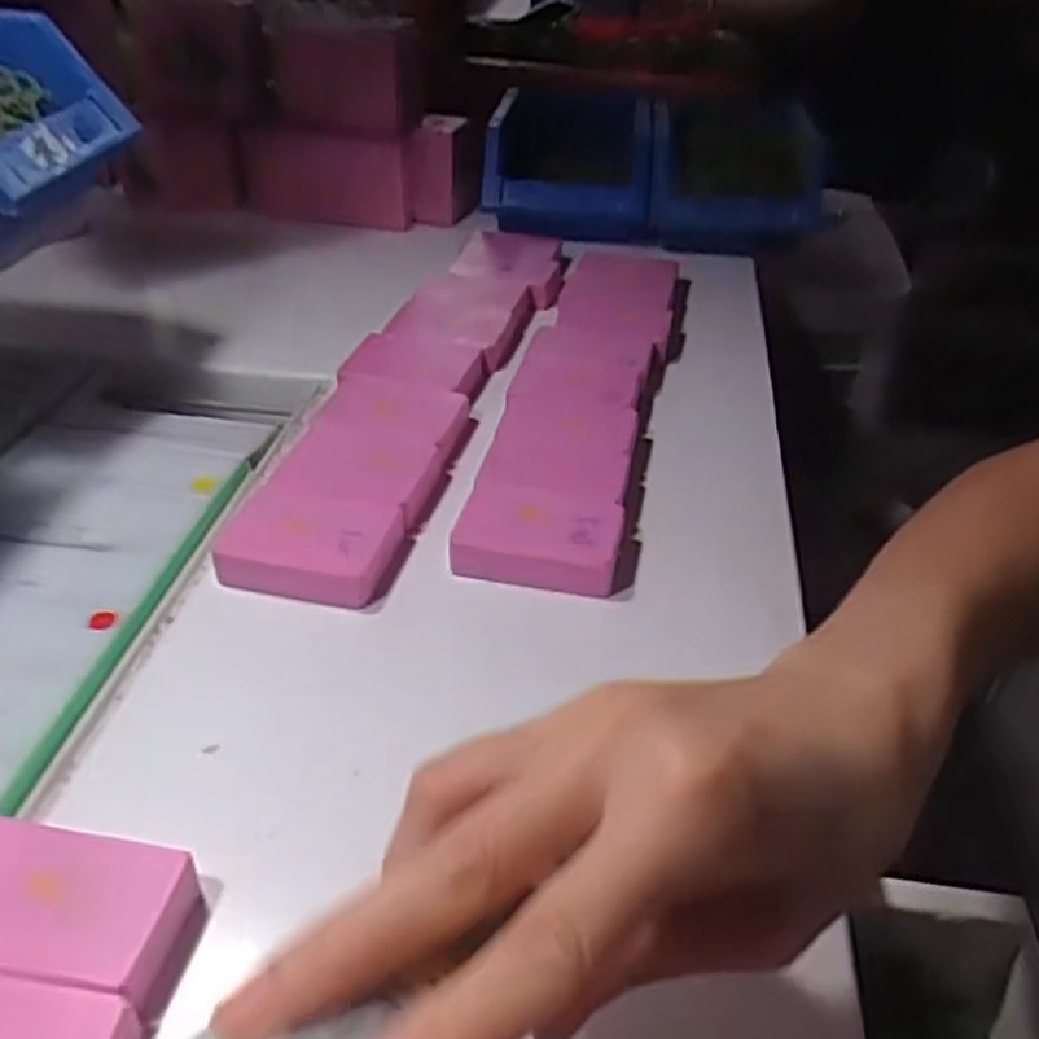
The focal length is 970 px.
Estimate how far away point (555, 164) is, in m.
0.746
